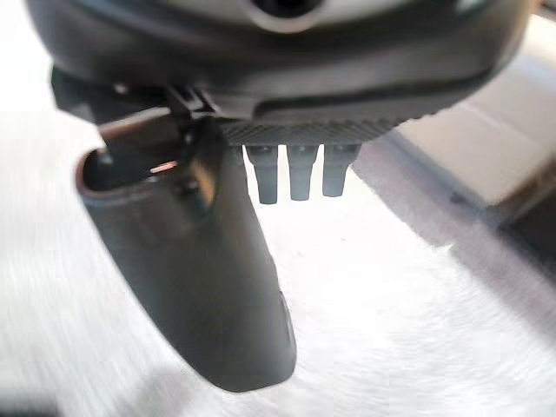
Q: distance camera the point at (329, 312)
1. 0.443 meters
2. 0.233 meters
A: 1.
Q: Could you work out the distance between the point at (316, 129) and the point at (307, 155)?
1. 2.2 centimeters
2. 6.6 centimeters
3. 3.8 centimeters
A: 3.
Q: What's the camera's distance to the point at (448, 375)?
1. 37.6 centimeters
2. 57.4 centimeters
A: 1.
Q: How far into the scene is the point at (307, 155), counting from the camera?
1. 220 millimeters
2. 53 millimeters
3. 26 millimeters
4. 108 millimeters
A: 4.
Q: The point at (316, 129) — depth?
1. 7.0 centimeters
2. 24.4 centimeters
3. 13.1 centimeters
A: 1.
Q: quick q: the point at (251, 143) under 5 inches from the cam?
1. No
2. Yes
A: 2.
